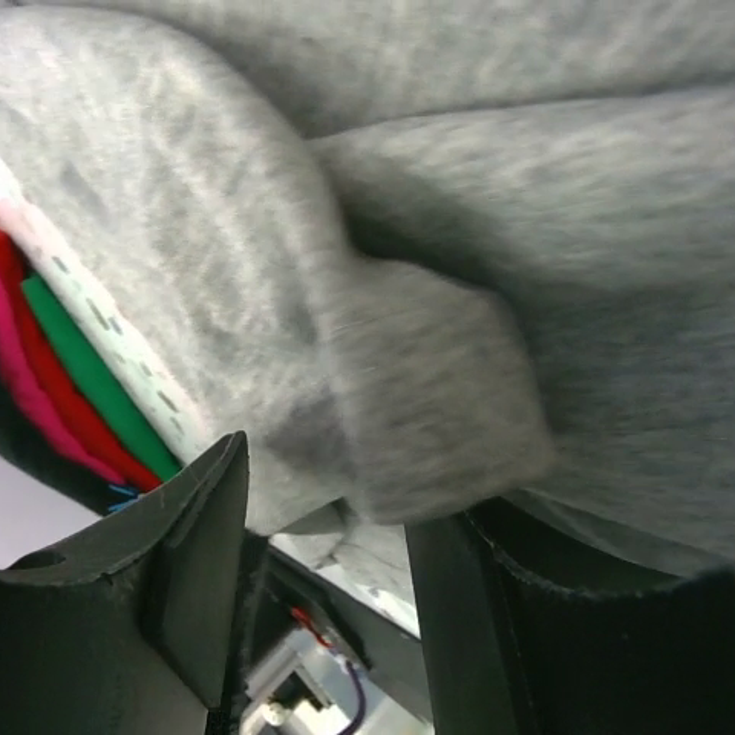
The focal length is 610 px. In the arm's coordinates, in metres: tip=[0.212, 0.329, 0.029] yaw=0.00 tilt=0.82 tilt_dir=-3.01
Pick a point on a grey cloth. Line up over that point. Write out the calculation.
Grey cloth: pixel (414, 236)
Spot straight below the gripper: (323, 449)
Gap right in the picture: about 0.009 m
Gap up in the picture: about 0.069 m
Picture right, in the arm's axes = (cos(yaw), sin(yaw)) = (cos(0.00), sin(0.00)) = (1.000, 0.000)
Picture up, in the arm's axes = (-sin(yaw), cos(yaw)) = (0.000, 1.000)
Move = gap right * picture right + gap up * picture up = 0.009 * (1.000, 0.000) + 0.069 * (0.000, 1.000) = (0.009, 0.069) m
Target = tip + move = (0.212, 0.329) + (0.009, 0.069) = (0.221, 0.398) m
Distance to move = sqrt(0.009^2 + 0.069^2) = 0.070 m
Lined up to begin with (within 0.02 m)? 0.070 >= 0.02, so no
